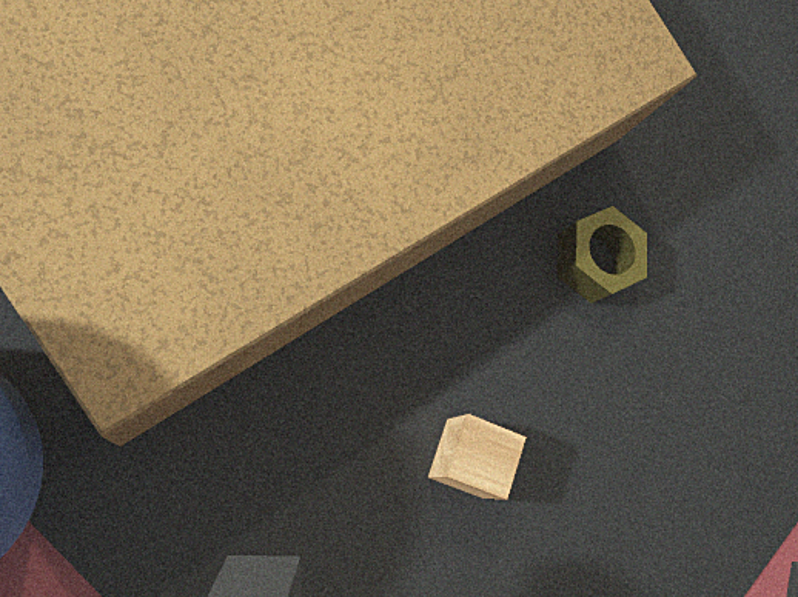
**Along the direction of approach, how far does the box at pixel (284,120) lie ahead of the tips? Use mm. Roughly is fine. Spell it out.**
sixty-two millimetres

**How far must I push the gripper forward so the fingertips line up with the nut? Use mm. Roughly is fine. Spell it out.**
one hundred twenty-five millimetres

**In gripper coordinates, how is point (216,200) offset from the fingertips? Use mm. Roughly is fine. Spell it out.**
seventy-one millimetres to the left, seventy millimetres up, forty-nine millimetres forward

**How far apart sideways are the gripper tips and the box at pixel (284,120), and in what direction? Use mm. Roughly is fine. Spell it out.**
fifty-seven millimetres to the left

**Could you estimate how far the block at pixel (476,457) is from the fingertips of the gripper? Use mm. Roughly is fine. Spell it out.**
sixty-eight millimetres

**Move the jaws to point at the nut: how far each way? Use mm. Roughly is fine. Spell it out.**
forty-one millimetres to the right, forty-eight millimetres up

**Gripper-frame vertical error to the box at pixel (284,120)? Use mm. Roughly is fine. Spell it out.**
eighty-eight millimetres up

